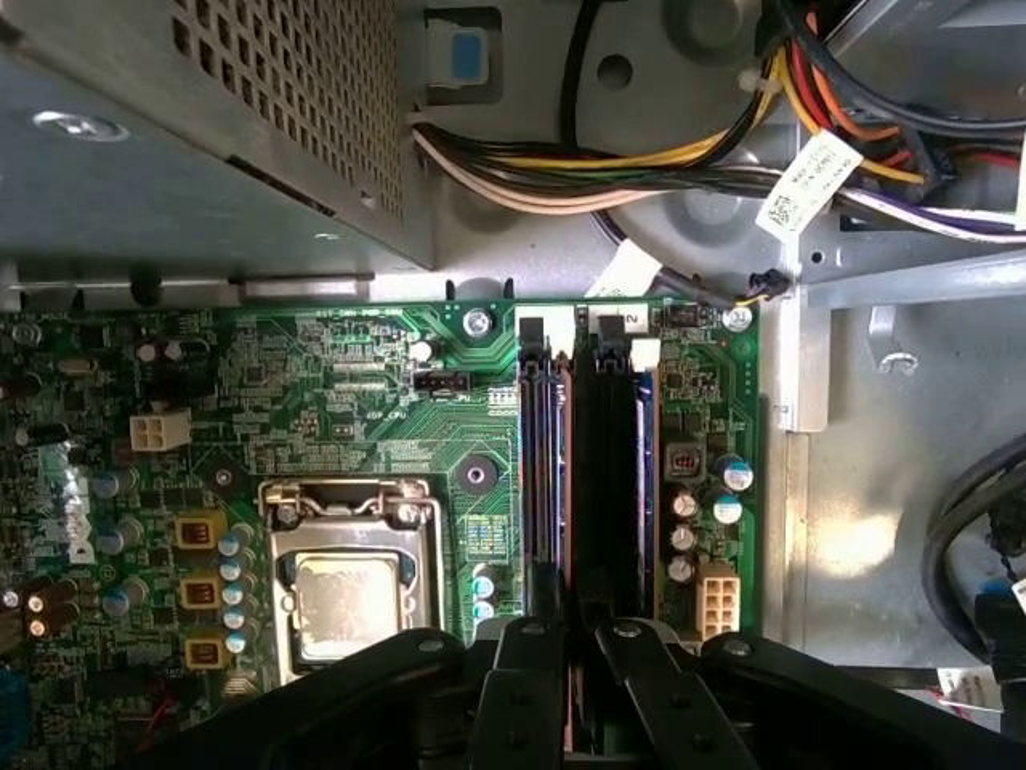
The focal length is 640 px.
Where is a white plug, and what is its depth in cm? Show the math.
Position in the image: (719, 597)
Opposite edges: (696, 600), (739, 600)
Span in pixels = 739 - 696 = 43 px
Physical span ≈ 1.2 cm
Depth = focal length * physical span / span in pixels = 640 * 1.2 / 43 = 17.9 cm
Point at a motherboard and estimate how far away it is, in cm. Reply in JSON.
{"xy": [371, 403], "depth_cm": 18.2}
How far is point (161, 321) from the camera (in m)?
0.182
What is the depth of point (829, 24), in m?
0.126
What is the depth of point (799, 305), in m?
0.179
